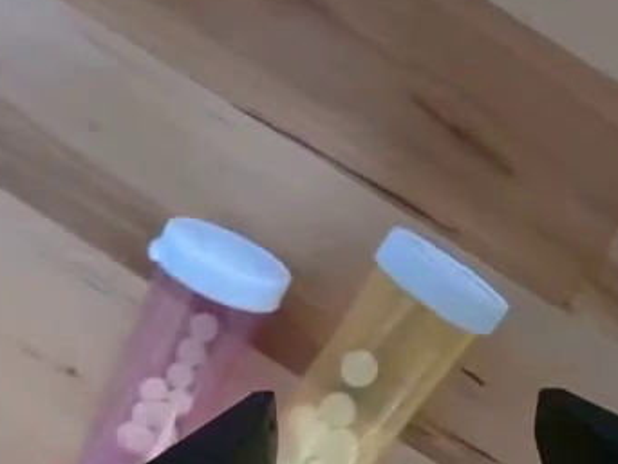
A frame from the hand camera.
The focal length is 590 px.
1. If this photo were rotated 180 degrees, which side would the yellow bottle seen at (423, 315) be on, right or left?
left
2. Suppose the pink bottle seen at (217, 287) and the yellow bottle seen at (423, 315) trade spots. Would the pink bottle seen at (217, 287) then be the one farther right in the image?
yes
